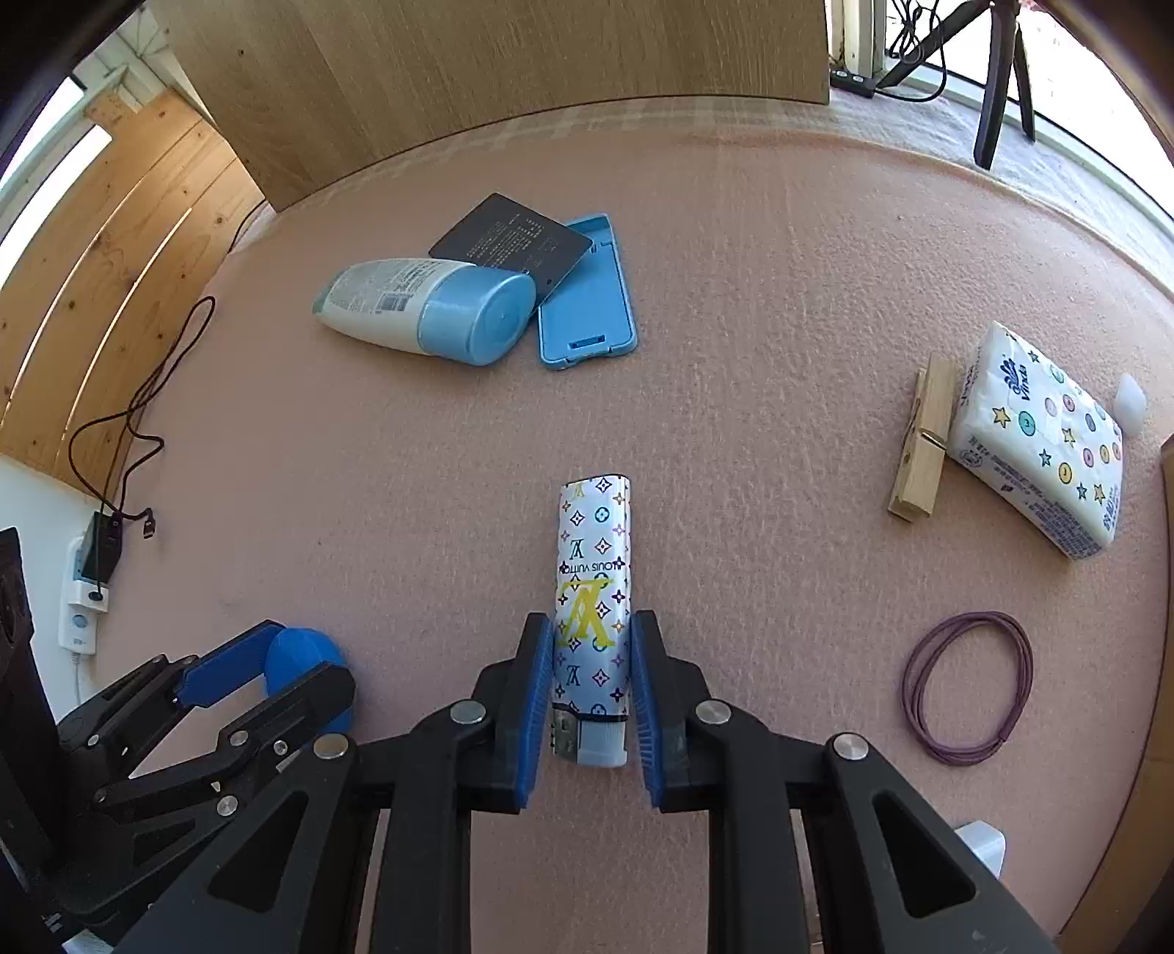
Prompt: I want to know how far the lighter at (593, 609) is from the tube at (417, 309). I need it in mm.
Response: 127 millimeters

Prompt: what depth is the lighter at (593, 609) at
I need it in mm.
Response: 114 millimeters

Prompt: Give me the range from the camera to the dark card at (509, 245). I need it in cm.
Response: 17.8 centimeters

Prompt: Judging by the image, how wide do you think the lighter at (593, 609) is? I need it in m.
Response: 0.020 meters

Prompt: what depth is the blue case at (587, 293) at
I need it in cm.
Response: 16.2 centimeters

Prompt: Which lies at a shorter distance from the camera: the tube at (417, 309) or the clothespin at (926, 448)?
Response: The clothespin

